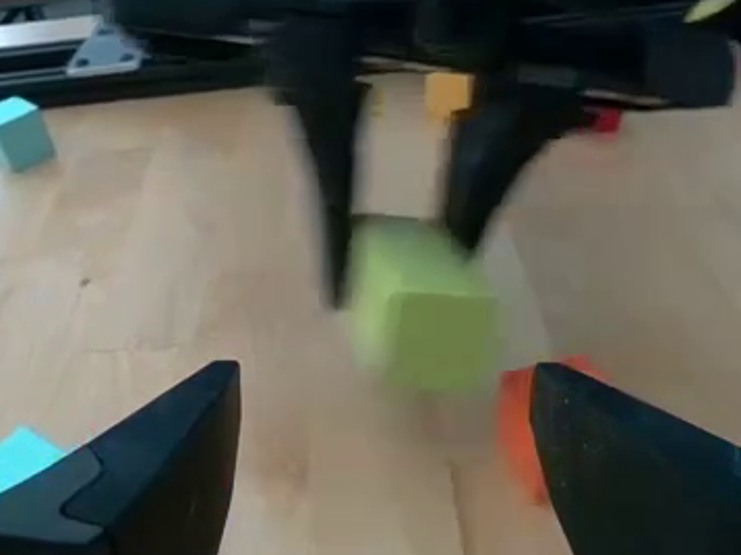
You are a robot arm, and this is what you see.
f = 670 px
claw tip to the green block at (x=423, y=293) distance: 6 cm.
